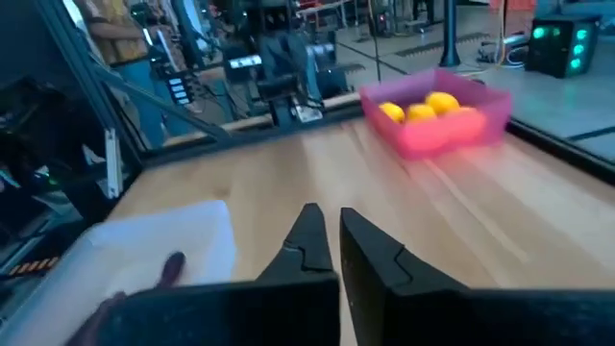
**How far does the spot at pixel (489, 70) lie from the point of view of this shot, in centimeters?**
355.2 centimeters

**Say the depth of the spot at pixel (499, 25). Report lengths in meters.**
3.871 meters

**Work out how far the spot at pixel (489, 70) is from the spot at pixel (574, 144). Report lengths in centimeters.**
375.1 centimeters

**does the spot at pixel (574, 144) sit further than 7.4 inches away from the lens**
yes

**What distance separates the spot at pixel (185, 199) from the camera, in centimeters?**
55.1 centimeters

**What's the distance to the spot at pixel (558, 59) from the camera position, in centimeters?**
302.6 centimeters

